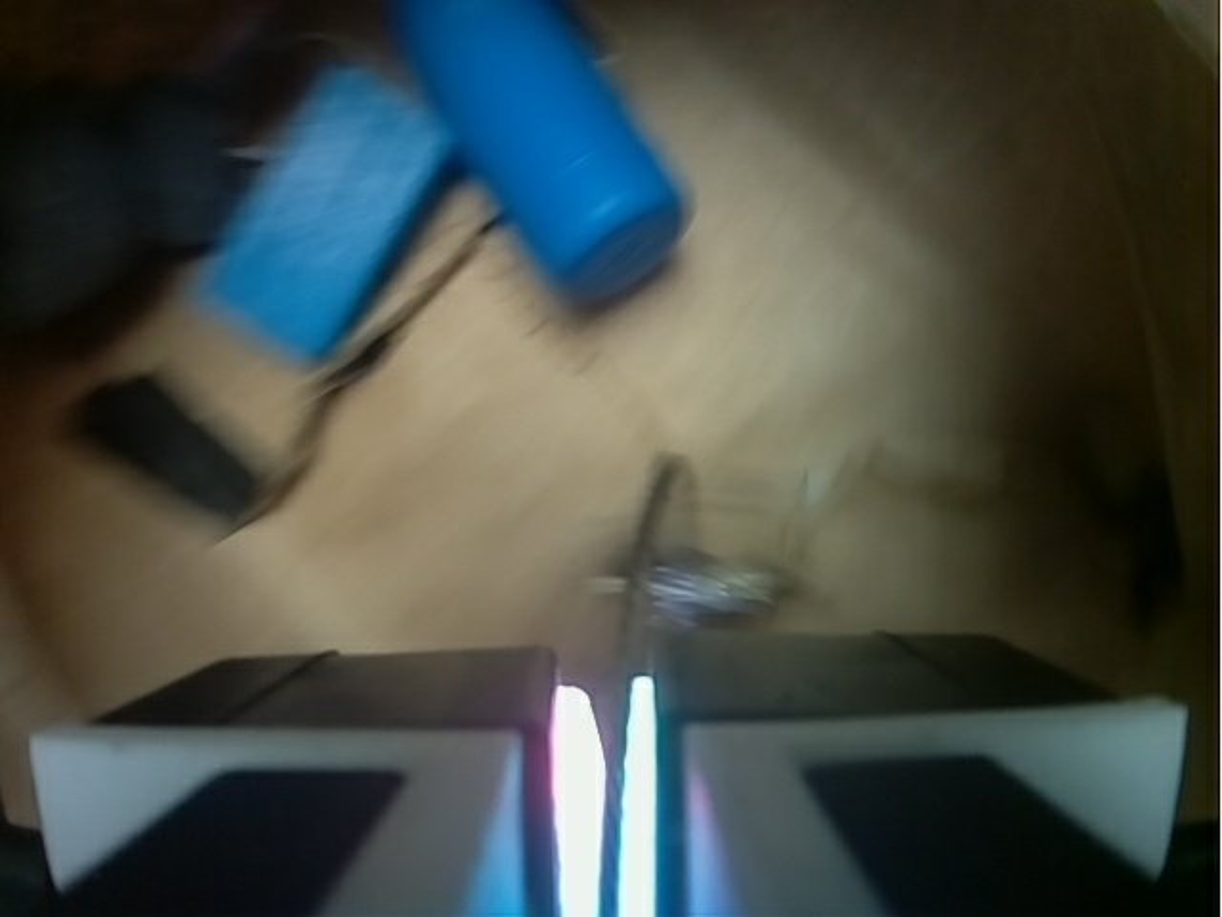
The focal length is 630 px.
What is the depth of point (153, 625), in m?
0.140
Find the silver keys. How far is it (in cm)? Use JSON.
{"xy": [707, 579], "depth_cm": 15.4}
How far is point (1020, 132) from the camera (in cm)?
11.4
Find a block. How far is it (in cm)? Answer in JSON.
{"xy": [316, 211], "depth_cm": 13.3}
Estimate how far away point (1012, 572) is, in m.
0.144
